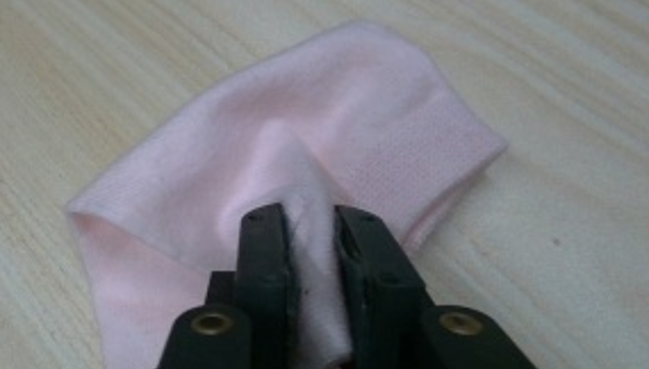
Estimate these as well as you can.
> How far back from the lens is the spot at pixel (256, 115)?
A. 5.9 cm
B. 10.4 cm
B
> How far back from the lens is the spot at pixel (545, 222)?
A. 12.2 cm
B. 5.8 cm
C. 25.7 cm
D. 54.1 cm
A
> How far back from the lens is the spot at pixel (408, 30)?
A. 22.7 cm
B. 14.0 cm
B
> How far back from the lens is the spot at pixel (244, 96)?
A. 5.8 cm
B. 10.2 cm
B
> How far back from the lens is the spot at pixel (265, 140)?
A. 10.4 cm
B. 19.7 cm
A
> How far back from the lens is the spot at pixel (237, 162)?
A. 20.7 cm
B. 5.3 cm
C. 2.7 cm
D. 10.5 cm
D
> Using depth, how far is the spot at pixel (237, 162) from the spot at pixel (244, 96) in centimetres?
1.4 cm
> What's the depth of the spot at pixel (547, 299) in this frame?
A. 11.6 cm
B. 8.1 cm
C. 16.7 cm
A
